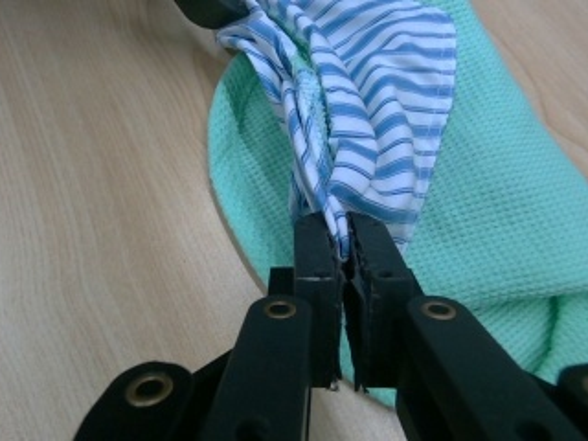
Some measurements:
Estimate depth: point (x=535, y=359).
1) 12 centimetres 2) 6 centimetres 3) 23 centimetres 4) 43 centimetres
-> 1) 12 centimetres
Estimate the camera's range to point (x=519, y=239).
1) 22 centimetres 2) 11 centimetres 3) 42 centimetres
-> 2) 11 centimetres
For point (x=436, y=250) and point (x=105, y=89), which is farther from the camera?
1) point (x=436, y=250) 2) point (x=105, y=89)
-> 2) point (x=105, y=89)
